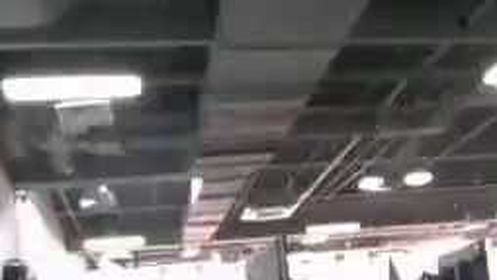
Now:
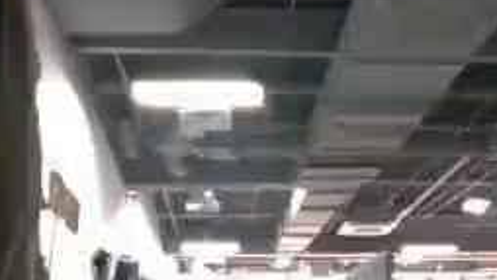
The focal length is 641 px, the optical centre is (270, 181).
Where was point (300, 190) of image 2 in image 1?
[197, 180]
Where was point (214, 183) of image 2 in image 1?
[106, 178]
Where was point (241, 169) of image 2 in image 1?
[132, 162]
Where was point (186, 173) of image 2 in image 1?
[75, 169]
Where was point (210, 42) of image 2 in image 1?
[81, 34]
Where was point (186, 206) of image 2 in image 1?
[81, 203]
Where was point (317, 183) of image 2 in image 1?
[213, 171]
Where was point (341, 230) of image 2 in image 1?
[244, 215]
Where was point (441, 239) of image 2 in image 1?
[343, 218]
